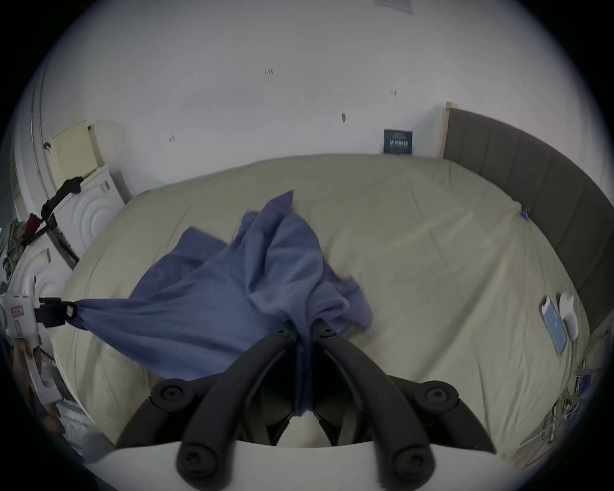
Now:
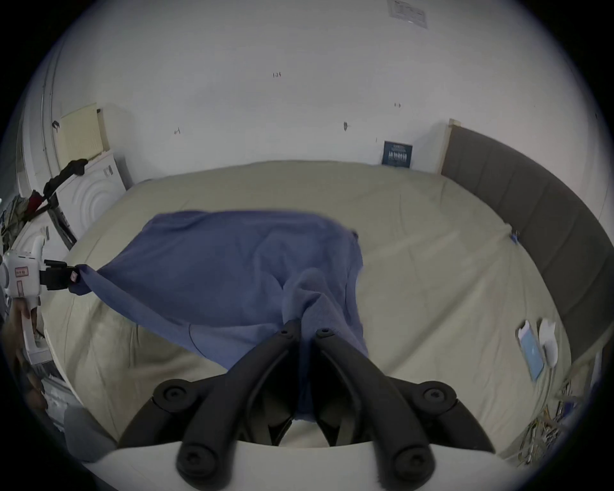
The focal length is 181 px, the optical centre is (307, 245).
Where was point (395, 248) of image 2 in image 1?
[415, 234]
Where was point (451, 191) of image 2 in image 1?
[457, 174]
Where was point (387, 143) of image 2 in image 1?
[386, 131]
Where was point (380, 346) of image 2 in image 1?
[417, 338]
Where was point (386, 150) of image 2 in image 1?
[387, 138]
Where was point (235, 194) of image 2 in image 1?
[239, 195]
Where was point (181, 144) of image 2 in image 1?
[176, 152]
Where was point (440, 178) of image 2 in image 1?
[443, 162]
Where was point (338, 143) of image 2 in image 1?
[337, 136]
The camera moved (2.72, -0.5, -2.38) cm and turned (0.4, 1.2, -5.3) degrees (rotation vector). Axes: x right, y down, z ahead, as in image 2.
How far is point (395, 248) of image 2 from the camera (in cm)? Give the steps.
In image 1: (415, 234)
Lens distortion: too large to triangulate
Estimated depth: about 35.4 cm
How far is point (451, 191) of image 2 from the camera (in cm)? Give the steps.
In image 1: (457, 174)
Lens distortion: too large to triangulate
Estimated depth: about 56.8 cm
